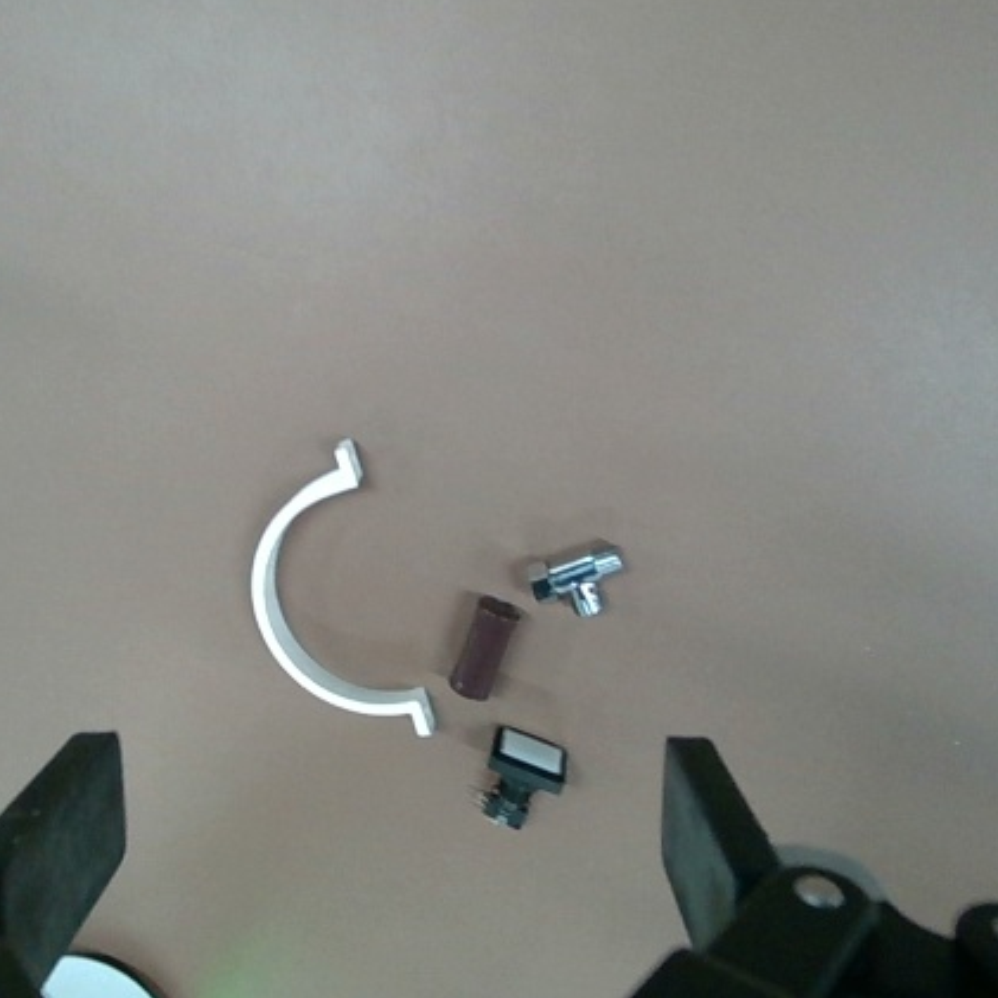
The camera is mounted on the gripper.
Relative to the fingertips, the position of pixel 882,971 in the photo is lower.
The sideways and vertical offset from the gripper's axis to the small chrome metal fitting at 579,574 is 9.0 centimeters to the right and 5.7 centimeters down.
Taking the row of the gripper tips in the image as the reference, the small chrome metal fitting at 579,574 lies above it.
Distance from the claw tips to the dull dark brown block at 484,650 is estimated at 42.6 centimeters.
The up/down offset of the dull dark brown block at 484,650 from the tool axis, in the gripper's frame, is 10.7 centimeters down.
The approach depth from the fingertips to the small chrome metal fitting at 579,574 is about 40.8 centimeters.
